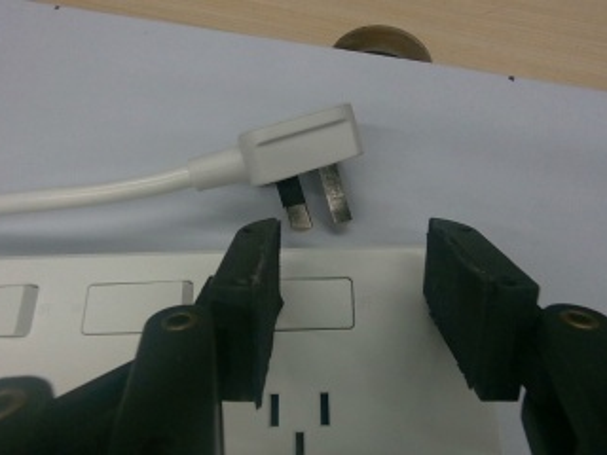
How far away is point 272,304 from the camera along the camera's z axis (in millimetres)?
84

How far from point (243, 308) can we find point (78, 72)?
0.158 metres

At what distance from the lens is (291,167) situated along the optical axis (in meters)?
0.119

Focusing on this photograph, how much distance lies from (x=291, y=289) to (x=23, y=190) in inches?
4.62

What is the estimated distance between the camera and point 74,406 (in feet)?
0.199

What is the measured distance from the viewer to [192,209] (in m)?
0.151

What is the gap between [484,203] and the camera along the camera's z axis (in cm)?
14.4

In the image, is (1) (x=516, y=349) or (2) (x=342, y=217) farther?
(2) (x=342, y=217)

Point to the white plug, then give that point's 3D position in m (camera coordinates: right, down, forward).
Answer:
(298, 150), at (-0.001, -0.022, 0.118)

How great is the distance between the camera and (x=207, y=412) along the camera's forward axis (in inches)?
2.09

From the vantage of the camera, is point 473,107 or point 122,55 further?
point 122,55

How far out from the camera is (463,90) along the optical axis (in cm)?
16.0

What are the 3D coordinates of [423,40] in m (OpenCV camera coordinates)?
(0.059, -0.091, 0.199)

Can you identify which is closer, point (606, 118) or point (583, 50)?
point (606, 118)

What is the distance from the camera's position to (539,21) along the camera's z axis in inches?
7.82

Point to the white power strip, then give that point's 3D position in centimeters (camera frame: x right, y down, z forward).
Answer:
(105, 349), at (-5.3, 3.3, 11.1)

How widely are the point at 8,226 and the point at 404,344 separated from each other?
0.476 feet

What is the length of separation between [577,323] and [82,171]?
16.5cm

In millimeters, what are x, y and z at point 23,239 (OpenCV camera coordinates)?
(-101, 4, 151)
